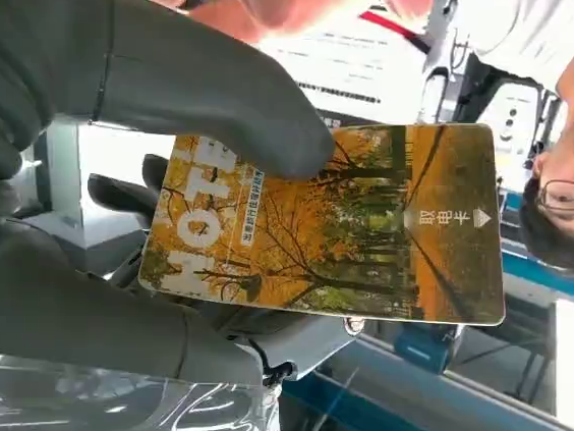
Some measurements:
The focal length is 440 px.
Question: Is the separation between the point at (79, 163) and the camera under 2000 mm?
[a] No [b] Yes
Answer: a

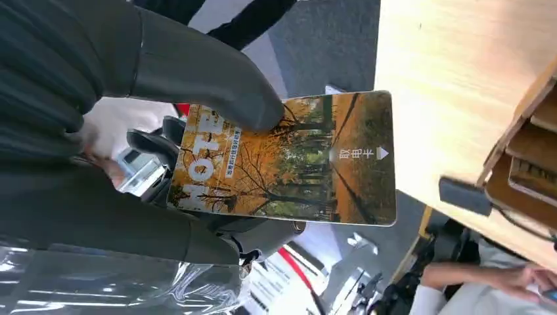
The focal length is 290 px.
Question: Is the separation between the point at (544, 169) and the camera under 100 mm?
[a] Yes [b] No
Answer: b

